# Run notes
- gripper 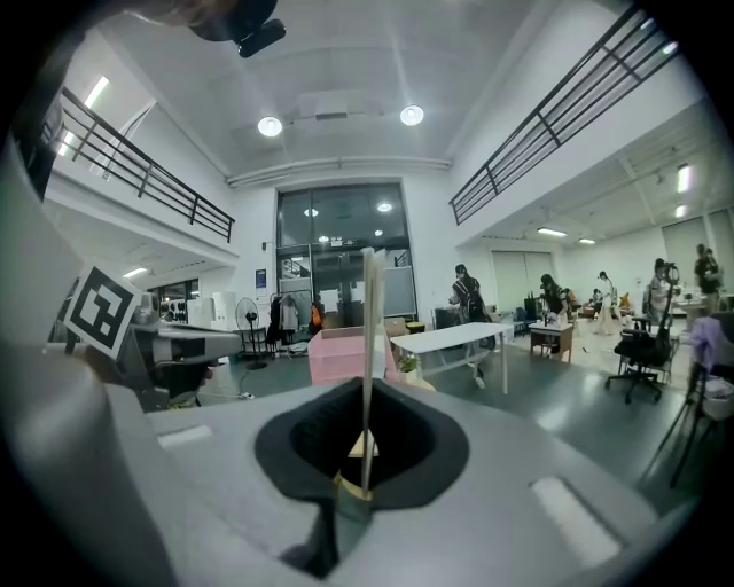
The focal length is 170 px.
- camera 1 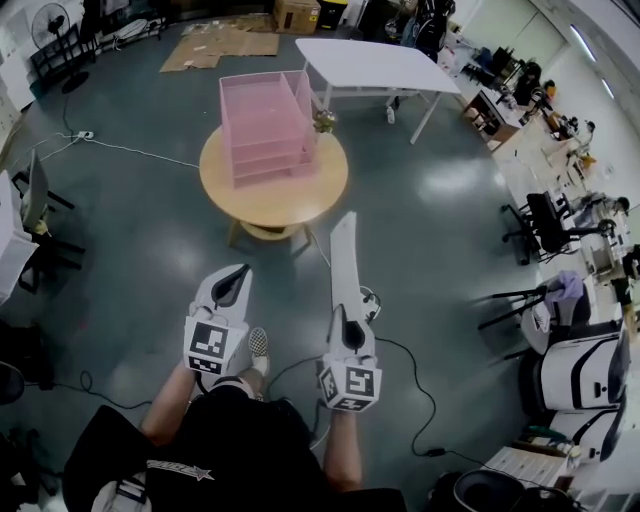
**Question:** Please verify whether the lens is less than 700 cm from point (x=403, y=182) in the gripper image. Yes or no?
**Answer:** Yes.

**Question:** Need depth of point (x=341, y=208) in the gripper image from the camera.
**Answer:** 432 cm.

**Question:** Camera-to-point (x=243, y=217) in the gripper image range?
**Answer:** 375 cm.

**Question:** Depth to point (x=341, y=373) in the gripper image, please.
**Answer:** 53 cm.

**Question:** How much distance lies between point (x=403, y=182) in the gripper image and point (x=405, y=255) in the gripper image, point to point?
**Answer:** 200 cm.

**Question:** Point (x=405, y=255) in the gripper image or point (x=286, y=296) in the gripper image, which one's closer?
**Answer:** Point (x=286, y=296) in the gripper image.

